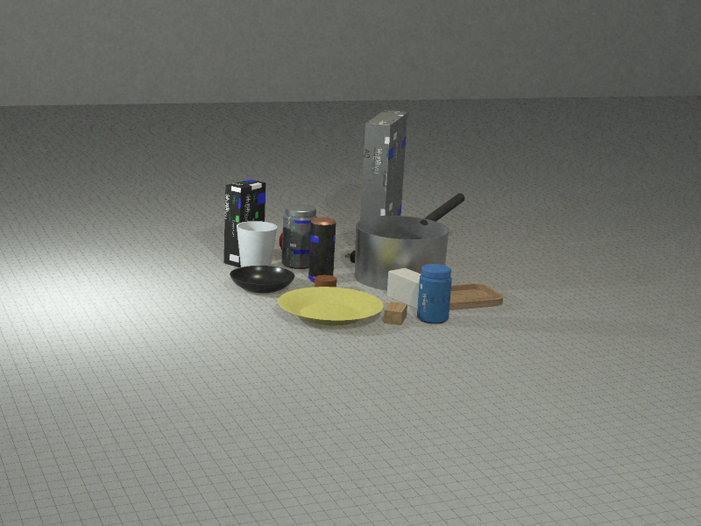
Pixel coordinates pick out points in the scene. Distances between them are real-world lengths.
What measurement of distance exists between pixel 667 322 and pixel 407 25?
2.804m

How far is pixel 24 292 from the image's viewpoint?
2.450m

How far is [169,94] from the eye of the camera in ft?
15.483

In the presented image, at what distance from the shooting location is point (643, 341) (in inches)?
92.76

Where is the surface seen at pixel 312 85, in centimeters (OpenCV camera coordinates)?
(-15.3, -71.3, 493.8)

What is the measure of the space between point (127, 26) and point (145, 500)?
3.227 metres

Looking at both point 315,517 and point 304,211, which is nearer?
point 315,517

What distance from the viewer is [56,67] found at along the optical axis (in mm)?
4525

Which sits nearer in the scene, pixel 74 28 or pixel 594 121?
pixel 74 28

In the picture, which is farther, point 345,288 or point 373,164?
point 373,164

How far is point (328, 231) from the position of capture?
2573 millimetres

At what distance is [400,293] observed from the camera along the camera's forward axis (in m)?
2.507

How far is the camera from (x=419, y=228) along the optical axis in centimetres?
272.9

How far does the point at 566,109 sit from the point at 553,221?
6.468 ft

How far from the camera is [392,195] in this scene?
280.4cm

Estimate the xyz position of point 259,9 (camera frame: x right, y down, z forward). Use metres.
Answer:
(-0.352, -0.984, 4.764)

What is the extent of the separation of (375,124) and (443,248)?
31.9cm

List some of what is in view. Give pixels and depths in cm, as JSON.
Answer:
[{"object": "jar", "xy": [297, 235], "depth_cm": 267.1}, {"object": "plate", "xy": [330, 305], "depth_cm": 245.6}]
